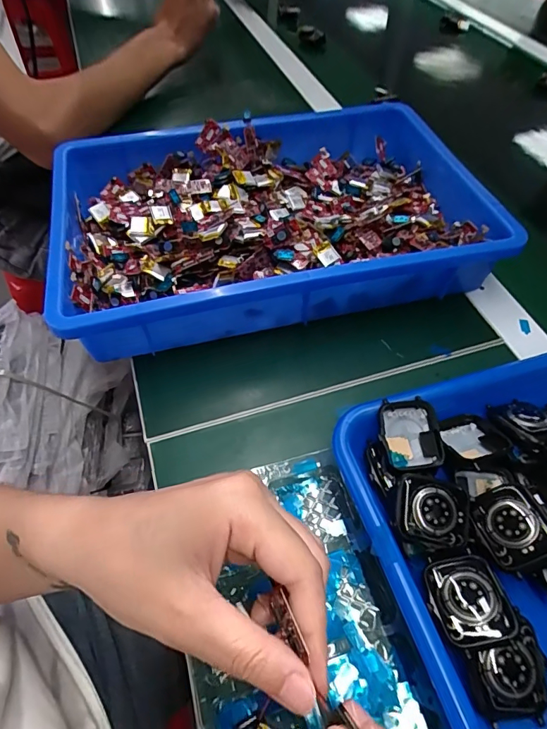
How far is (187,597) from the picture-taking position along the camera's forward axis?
0.162 metres

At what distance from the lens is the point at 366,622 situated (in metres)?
0.241

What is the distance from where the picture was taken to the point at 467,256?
0.336m

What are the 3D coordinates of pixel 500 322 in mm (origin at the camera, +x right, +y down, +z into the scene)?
(195, -36, 379)

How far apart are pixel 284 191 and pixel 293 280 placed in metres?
0.182

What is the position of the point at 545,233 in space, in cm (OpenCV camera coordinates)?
(83.5, -40.2, 135.3)

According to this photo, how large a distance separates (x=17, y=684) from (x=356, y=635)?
21.8cm

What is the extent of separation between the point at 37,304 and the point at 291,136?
2.644 feet

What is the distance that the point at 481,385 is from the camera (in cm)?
29.4

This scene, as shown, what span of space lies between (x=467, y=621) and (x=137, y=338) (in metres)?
0.261

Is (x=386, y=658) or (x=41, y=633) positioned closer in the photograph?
(x=386, y=658)

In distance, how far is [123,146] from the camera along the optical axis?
443mm

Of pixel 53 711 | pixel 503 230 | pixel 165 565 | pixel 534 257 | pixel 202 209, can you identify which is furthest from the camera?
pixel 534 257

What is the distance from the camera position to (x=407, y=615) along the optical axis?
22.2 centimetres

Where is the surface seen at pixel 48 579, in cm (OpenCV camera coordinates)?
(-11.4, 10.9, 22.3)

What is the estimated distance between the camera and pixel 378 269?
323 mm

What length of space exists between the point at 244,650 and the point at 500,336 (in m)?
0.314

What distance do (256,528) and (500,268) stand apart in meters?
1.492

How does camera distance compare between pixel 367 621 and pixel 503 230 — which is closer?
pixel 367 621

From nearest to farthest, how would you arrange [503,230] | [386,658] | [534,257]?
[386,658] → [503,230] → [534,257]

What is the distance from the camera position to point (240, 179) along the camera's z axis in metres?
0.430

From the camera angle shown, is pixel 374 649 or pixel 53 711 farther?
pixel 53 711

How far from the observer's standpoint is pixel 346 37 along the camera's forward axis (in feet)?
2.732
